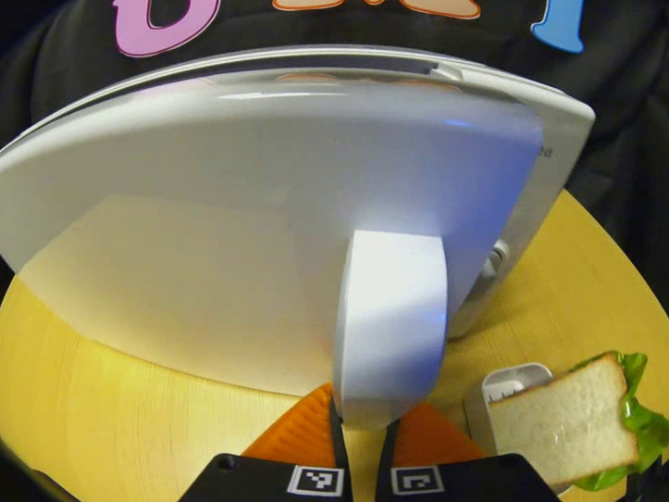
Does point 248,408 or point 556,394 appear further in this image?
point 248,408

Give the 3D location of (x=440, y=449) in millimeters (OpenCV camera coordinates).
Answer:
(33, 74, 72)

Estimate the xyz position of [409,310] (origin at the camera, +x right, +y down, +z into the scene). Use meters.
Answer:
(0.016, 0.015, 0.061)

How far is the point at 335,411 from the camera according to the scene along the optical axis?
0.343 ft

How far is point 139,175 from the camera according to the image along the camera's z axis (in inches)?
2.68

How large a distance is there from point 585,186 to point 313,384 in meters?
0.813

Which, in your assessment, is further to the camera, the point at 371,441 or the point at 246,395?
the point at 246,395

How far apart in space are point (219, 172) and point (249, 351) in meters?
0.114

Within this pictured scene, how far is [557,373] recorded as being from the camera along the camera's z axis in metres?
0.213

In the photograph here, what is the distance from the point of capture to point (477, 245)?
72 millimetres

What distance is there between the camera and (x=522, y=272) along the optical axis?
0.314 metres

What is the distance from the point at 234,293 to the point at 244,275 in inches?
0.56

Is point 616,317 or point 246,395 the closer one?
point 246,395

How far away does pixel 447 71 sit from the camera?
9.4cm

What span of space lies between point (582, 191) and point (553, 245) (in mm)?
417

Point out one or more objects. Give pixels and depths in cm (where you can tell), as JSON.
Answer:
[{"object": "round knob", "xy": [498, 257]}, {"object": "microwave oven", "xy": [254, 229], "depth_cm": 7.9}, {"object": "counter", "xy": [89, 405]}, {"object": "small white tray", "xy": [506, 385], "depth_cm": 20.4}, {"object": "microwave door", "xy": [218, 239], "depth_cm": 8.4}]

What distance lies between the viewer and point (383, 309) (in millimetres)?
62

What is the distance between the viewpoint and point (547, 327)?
0.836 ft
